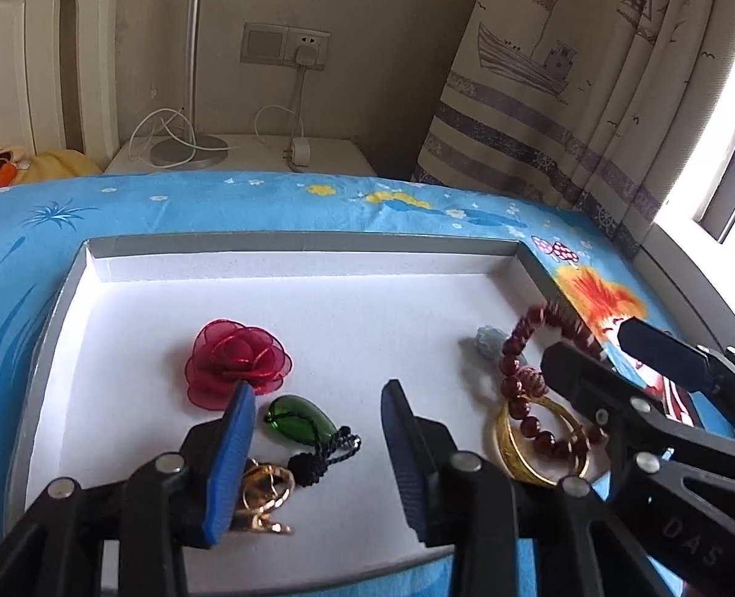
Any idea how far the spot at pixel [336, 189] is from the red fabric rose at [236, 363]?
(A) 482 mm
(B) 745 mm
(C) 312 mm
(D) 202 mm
D
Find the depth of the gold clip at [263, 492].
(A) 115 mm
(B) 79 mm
A
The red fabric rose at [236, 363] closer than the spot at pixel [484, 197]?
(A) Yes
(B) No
A
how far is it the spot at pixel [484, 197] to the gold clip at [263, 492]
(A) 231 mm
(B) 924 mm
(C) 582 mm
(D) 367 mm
D
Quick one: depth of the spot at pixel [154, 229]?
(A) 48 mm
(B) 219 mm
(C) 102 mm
B
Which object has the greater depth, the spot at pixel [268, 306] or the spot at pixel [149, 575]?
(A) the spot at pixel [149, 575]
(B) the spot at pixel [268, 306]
B
